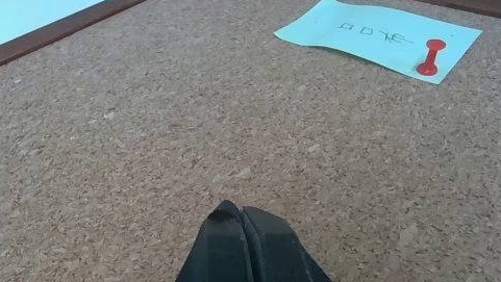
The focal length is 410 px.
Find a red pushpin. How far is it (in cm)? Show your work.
Pixel: (429, 56)
Edge pixels: (424, 75), (437, 39)
Apparent size = √((437 - 424)² + (75 - 39)²) = 38 px
True size ≈ 1.5 cm
Depth = focal length · true size / apparent size = 410 · 1.5 / 38 = 16.2 cm
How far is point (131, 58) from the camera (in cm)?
19.0
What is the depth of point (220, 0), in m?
0.229
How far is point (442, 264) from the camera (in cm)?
10.0
